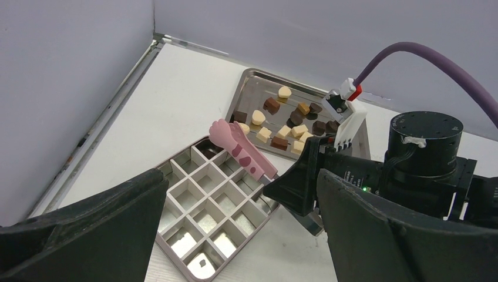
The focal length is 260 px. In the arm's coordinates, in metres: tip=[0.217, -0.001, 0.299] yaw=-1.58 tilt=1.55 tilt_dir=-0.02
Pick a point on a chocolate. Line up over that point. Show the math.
Chocolate: pixel (284, 130)
Going straight down, the gripper lands at: (196, 273)
Gap right in the picture: about 0.155 m
Gap up in the picture: about 0.299 m
Picture right, in the arm's axes = (cos(yaw), sin(yaw)) = (cos(-1.58), sin(-1.58)) = (-0.009, -1.000)
Picture up, in the arm's axes = (-sin(yaw), cos(yaw)) = (1.000, -0.009)
Move = gap right * picture right + gap up * picture up = 0.155 * (-0.009, -1.000) + 0.299 * (1.000, -0.009) = (0.298, -0.158) m
New position = tip + move = (0.217, -0.001) + (0.298, -0.158) = (0.515, -0.159) m
Length of the move = sqrt(0.298^2 + (-0.158)^2) = 0.337 m
Lined up before moving (within 0.02 m)? 0.337 >= 0.02, so no
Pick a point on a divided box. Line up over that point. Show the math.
Divided box: pixel (198, 188)
Going straight down, the gripper lands at: (196, 273)
Gap right in the picture: about -0.015 m
Gap up in the picture: about 0.113 m
Picture right, in the arm's axes = (cos(yaw), sin(yaw)) = (cos(-1.58), sin(-1.58)) = (-0.009, -1.000)
Picture up, in the arm's axes = (-sin(yaw), cos(yaw)) = (1.000, -0.009)
Move = gap right * picture right + gap up * picture up = -0.015 * (-0.009, -1.000) + 0.113 * (1.000, -0.009) = (0.113, 0.014) m
New position = tip + move = (0.217, -0.001) + (0.113, 0.014) = (0.330, 0.013) m
Length of the move = sqrt(0.113^2 + 0.014^2) = 0.114 m
Lined up before moving (within 0.02 m)? 0.114 >= 0.02, so no
